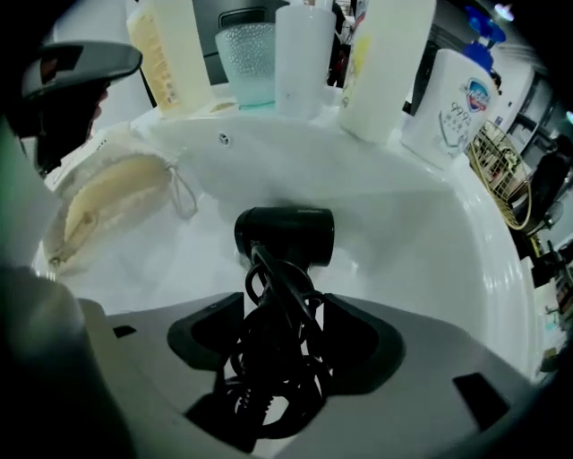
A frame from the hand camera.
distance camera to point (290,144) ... 13.6 cm
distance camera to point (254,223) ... 14.3 cm
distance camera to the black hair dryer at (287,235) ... 13.8 cm
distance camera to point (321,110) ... 11.2 cm
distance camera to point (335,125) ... 11.6 cm
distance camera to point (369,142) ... 9.8 cm
